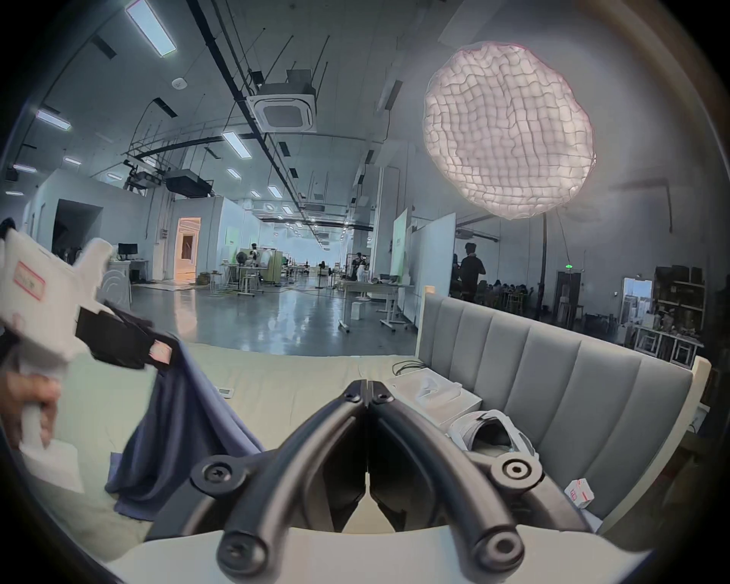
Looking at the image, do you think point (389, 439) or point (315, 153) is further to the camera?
point (315, 153)

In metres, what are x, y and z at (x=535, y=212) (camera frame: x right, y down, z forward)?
(0.774, -0.360, 0.739)

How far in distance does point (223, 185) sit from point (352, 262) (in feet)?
17.721

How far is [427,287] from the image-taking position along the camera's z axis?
1.116m

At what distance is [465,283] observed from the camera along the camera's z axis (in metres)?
3.928

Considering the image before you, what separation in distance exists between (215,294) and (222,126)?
13.713 feet

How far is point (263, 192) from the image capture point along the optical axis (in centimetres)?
670.6

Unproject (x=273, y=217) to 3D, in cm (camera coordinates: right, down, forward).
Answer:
(-317.6, -259.3, 684.6)

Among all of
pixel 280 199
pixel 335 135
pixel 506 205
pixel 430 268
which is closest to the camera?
pixel 506 205

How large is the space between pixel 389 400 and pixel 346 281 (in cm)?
327.7

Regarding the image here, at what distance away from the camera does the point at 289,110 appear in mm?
2398

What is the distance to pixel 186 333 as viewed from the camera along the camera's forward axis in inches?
86.11

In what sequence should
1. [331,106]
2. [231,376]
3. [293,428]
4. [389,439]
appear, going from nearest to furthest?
[389,439], [293,428], [231,376], [331,106]

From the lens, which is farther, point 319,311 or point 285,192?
point 285,192

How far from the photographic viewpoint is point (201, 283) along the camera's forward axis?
18.013 ft

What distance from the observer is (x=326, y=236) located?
7.065 meters

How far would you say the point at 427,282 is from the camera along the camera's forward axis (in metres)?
3.330

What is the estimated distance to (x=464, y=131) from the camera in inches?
29.60

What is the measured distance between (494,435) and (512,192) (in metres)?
0.978

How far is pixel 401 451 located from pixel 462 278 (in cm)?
438.1

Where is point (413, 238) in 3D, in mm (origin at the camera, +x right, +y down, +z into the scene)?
(969, -1074, 4194)

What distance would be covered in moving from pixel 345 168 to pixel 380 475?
8051 mm

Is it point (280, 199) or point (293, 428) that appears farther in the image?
point (280, 199)
